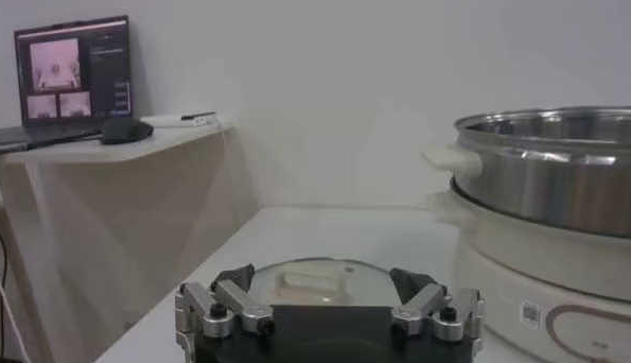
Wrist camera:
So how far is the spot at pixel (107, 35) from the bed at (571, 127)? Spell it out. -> no bed visible
Quick one: depth of the steamer? Spell it out. -> two hundred eighty-seven millimetres
Check which of the laptop and the spot at pixel (583, 30) is farther from the camera. -> the laptop
